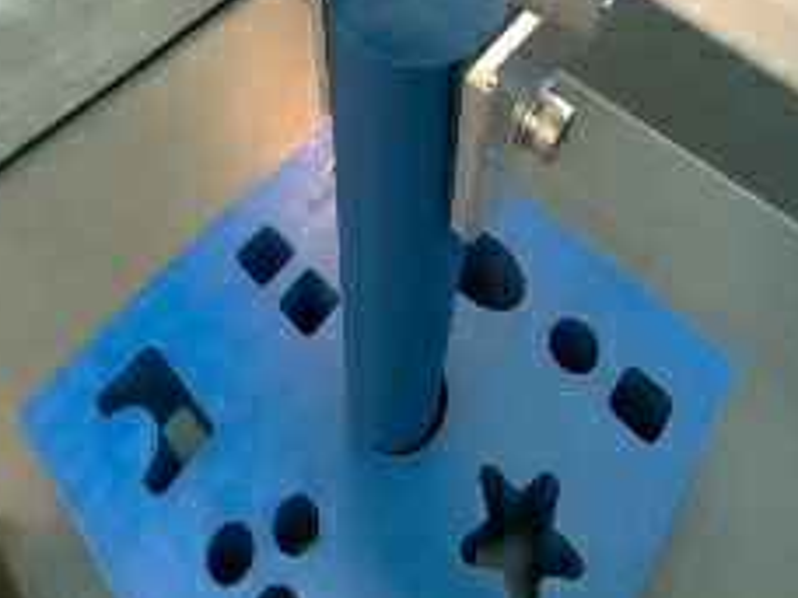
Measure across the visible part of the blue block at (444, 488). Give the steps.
Real span ≈ 24.8 cm
Endpoints: (95, 339), (645, 574)
Apparent span = sqrt((645 - 95)^2 + (574 - 339)^2) = 598 px
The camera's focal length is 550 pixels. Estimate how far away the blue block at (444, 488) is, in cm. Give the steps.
Distance = focal length * real span / apparent span = 550 * 24.8 / 598 = 22.8 cm
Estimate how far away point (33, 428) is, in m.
0.237
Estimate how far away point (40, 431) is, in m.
0.236
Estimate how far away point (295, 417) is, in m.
0.237
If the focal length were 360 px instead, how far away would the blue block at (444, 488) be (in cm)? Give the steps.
Distance = focal length * real span / apparent span = 360 * 24.8 / 598 = 14.9 cm
